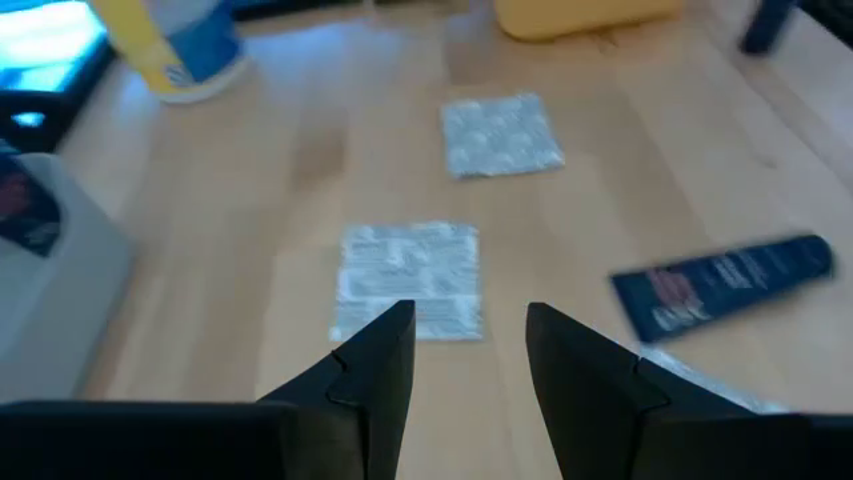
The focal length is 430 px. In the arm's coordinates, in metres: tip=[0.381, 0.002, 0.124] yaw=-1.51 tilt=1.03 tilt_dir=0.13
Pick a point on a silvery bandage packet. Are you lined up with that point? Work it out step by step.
Silvery bandage packet: pixel (407, 262)
Where the gripper would land, going straight down: (486, 450)
Gap right in the image ~ -0.042 m
Gap up in the image ~ 0.116 m
Image right, in the arm's axes = (cos(yaw), sin(yaw)) = (cos(-1.51), sin(-1.51)) = (0.061, -0.998)
Image up, in the arm's axes = (-sin(yaw), cos(yaw)) = (0.998, 0.061)
Move = gap right * image right + gap up * image up = -0.042 * (0.061, -0.998) + 0.116 * (0.998, 0.061) = (0.113, 0.049) m
New position = tip + move = (0.381, 0.002) + (0.113, 0.049) = (0.494, 0.051) m
Length of the move = sqrt(0.113**2 + 0.049**2) = 0.123 m
Lined up (within 0.02 m)? 0.123 >= 0.02, so no
